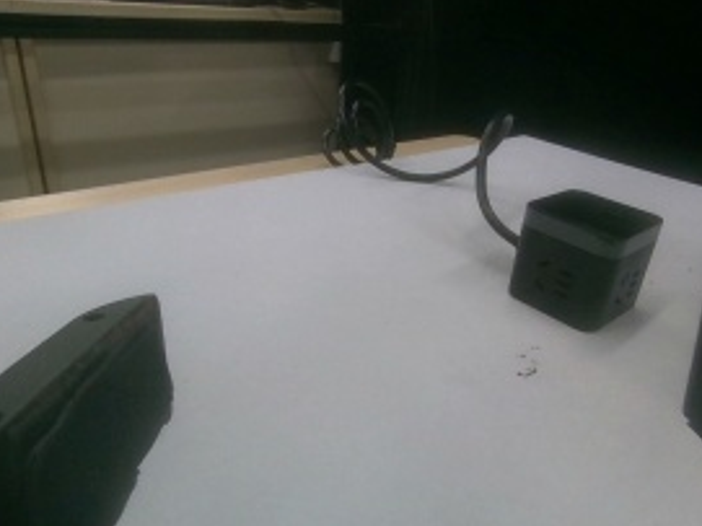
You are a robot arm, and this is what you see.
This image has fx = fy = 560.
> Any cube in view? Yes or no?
Yes.
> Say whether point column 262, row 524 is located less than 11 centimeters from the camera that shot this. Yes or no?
No.
